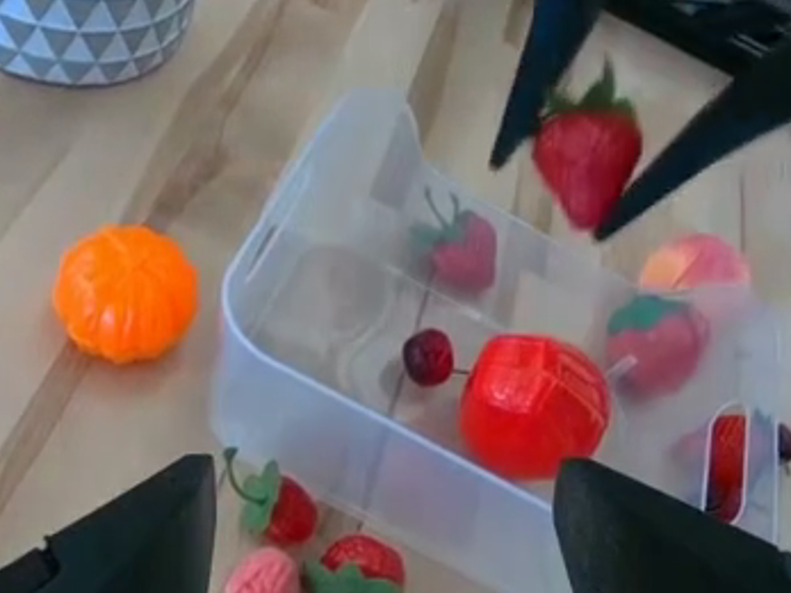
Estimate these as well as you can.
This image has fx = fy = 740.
| jaw alignment to the red toy strawberry | 7.1 centimeters right, then 3.7 centimeters up |
| closest to fingertips between the orange ball and the cherry | the orange ball |
| the red toy strawberry depth estimate | 22.1 centimeters |
